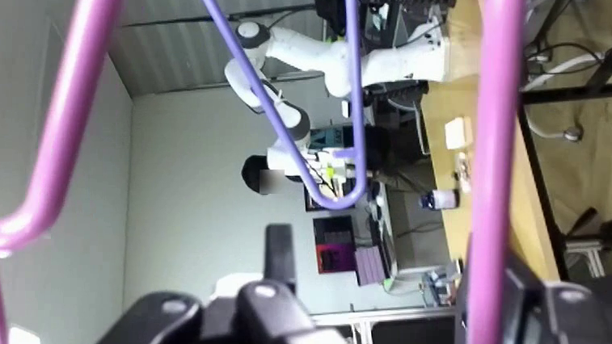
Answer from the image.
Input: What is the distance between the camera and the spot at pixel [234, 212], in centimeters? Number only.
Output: 520.3
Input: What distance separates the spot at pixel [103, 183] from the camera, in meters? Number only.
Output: 4.769
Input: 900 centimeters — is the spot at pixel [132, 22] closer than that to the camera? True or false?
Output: true
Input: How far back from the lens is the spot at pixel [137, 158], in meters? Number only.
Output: 5.461
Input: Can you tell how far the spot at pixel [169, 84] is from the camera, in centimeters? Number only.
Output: 556.3
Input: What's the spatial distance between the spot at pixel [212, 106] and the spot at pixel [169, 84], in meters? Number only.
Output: 0.448
